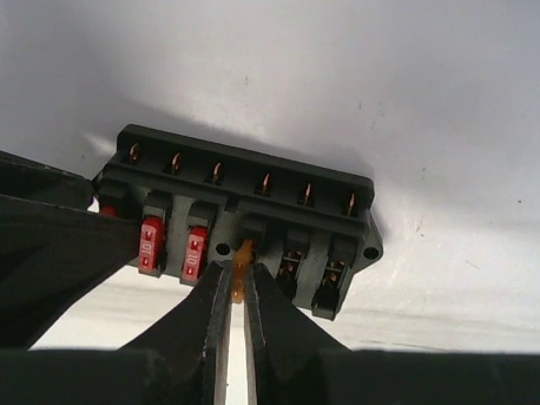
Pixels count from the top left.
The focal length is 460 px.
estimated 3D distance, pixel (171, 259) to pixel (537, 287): 143mm
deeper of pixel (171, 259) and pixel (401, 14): Pixel (171, 259)
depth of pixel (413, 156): 166mm
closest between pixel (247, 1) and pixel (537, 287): Pixel (247, 1)
